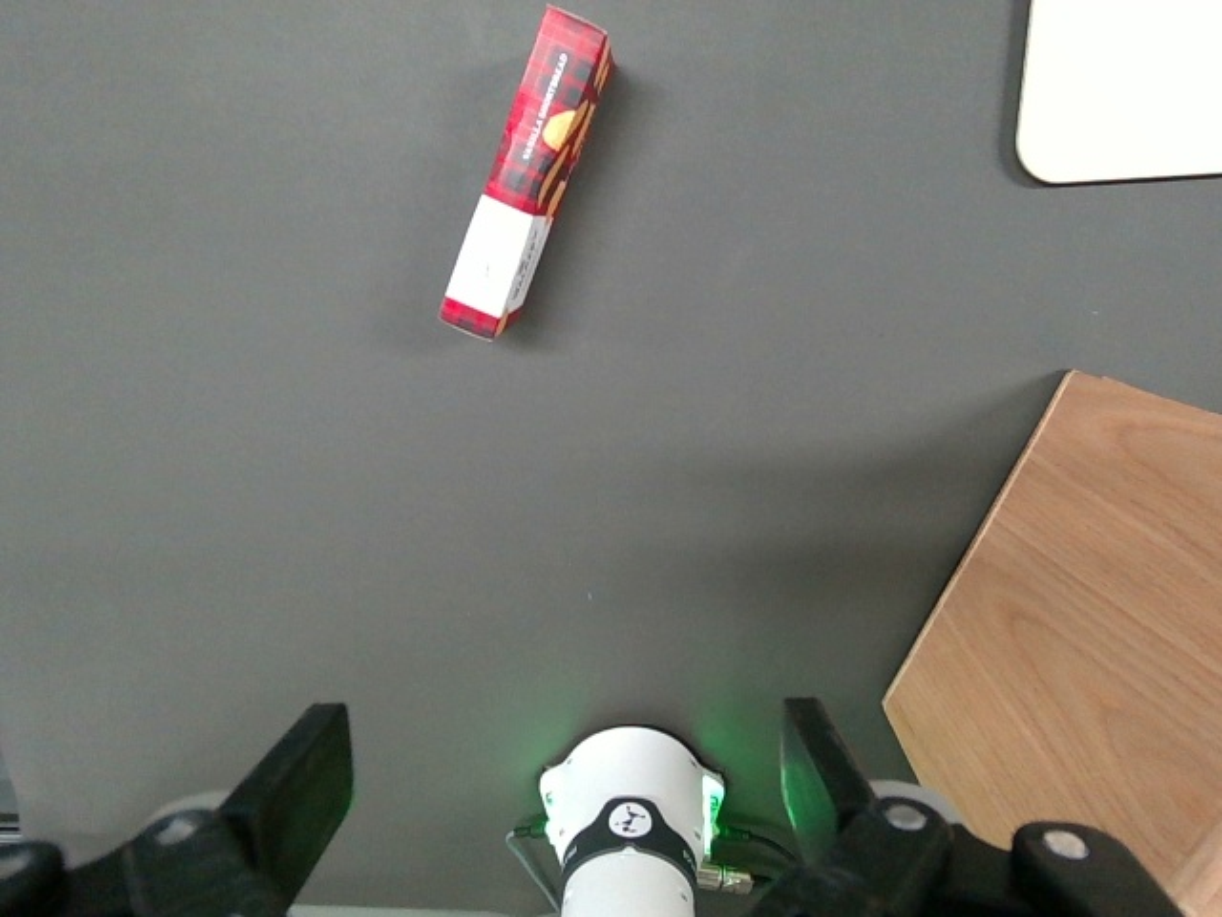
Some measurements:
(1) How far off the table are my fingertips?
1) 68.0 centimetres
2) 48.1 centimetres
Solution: 2
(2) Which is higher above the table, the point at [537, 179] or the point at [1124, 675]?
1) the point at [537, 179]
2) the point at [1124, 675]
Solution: 2
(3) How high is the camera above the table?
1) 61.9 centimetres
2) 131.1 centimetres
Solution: 1
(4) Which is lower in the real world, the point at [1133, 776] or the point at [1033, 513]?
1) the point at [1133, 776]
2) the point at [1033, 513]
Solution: 2
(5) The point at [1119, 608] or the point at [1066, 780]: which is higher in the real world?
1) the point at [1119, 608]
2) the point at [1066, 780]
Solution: 2
